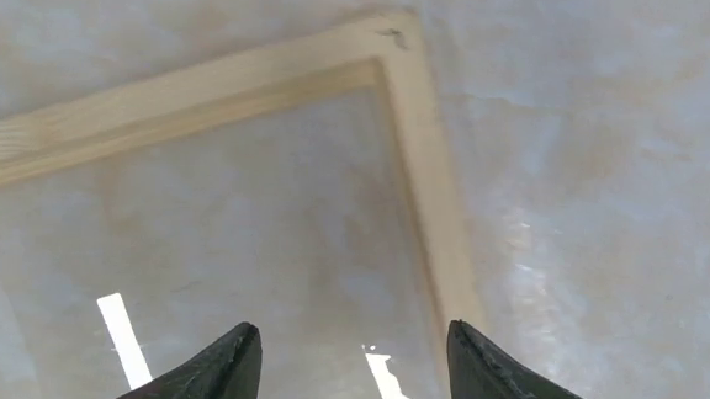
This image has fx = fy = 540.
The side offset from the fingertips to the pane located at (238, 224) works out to 48 mm left.
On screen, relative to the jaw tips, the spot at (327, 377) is lower.
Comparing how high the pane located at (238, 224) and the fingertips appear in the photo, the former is higher.
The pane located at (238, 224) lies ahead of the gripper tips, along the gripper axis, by 68 mm.
